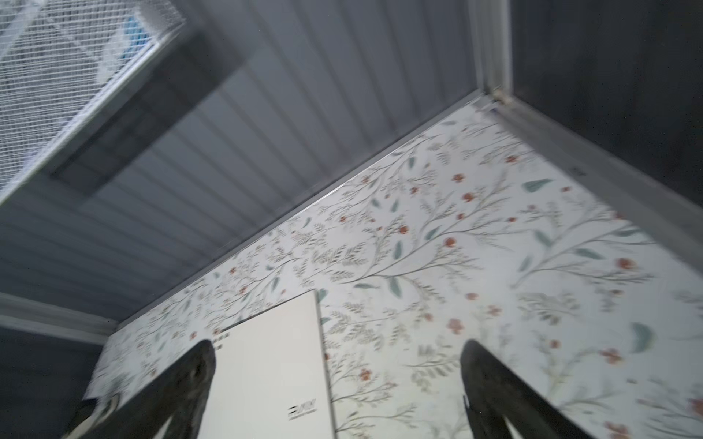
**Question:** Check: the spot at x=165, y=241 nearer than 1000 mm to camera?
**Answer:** Yes.

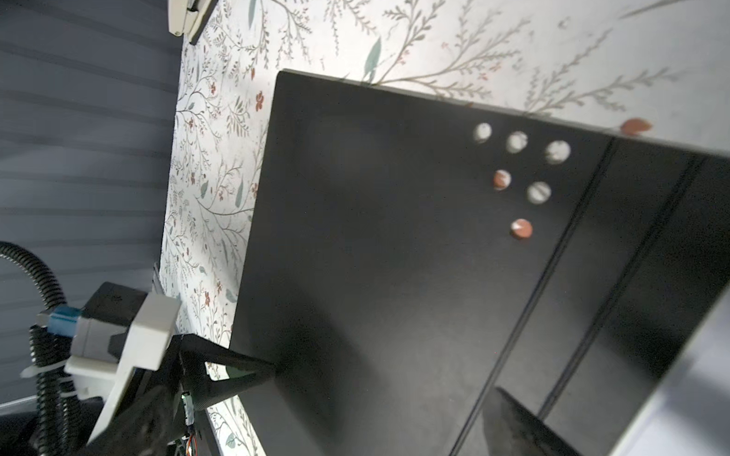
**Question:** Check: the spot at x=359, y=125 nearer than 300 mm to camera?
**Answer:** Yes.

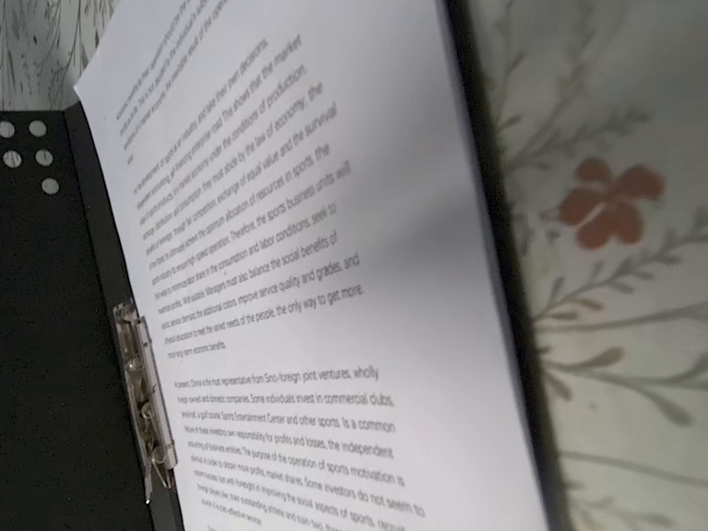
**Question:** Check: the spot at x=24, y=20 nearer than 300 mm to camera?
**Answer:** No.

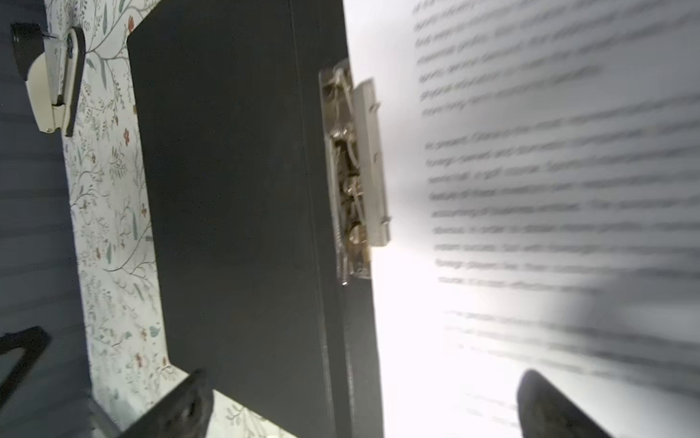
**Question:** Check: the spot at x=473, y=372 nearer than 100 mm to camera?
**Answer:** No.

